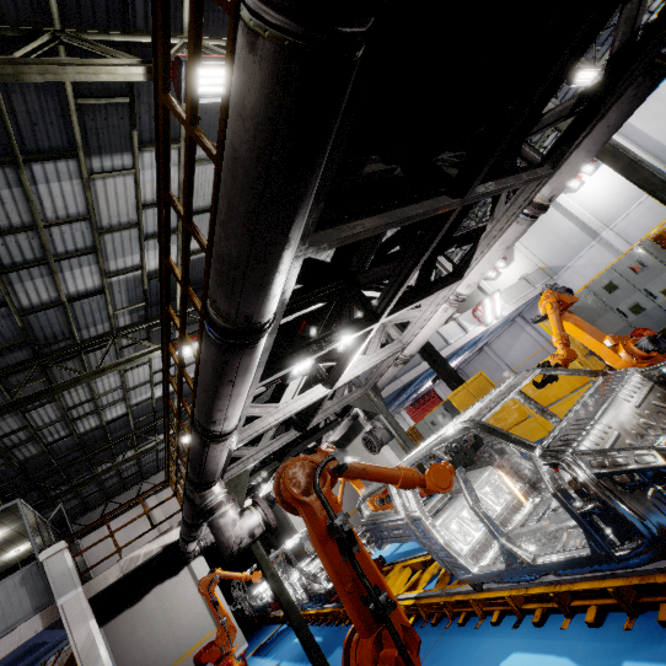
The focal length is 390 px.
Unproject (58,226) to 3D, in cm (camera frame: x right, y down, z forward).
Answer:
(-550, -213, 754)

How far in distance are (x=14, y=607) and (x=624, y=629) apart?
1299 cm

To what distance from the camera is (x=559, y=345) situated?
5.17 m

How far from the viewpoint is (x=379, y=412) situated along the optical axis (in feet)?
30.4

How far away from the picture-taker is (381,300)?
201 inches

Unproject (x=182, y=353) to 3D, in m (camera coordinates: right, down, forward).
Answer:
(-2.27, 0.30, 5.81)

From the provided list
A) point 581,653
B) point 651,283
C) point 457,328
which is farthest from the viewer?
point 457,328

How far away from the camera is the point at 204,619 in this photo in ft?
45.1

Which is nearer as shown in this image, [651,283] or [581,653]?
[581,653]

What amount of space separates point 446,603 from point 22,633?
35.1 ft

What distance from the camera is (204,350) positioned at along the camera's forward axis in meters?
3.11

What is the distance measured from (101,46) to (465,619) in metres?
8.99

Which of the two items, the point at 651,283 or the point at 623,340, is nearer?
the point at 623,340

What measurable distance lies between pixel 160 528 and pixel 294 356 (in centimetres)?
2186

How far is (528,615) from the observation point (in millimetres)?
4240

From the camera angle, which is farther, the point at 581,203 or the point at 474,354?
the point at 474,354

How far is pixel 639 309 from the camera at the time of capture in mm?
8943

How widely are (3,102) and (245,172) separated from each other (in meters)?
6.35

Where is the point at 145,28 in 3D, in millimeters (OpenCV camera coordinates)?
(-2973, -4818, 5899)

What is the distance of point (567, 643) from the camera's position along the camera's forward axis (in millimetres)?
3521

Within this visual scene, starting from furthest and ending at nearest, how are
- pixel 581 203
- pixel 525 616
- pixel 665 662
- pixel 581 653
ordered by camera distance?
pixel 581 203 > pixel 525 616 > pixel 581 653 > pixel 665 662

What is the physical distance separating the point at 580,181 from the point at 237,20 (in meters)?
26.6

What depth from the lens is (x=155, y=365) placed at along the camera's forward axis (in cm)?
1391
